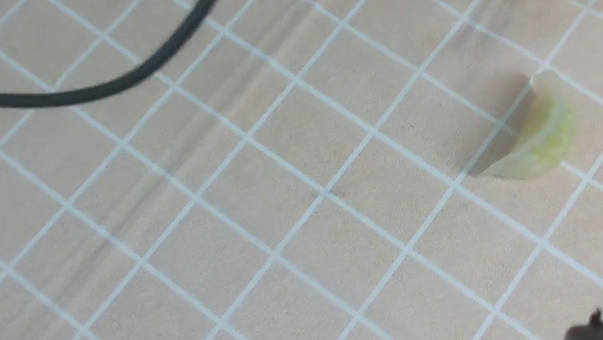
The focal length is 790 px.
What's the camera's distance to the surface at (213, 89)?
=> 410 mm
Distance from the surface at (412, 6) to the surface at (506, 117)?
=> 79 mm
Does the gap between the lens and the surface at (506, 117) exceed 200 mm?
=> yep
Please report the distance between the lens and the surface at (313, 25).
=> 422 mm
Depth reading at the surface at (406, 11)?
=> 423 mm
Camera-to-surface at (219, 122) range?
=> 402 mm
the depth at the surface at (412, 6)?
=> 424 mm
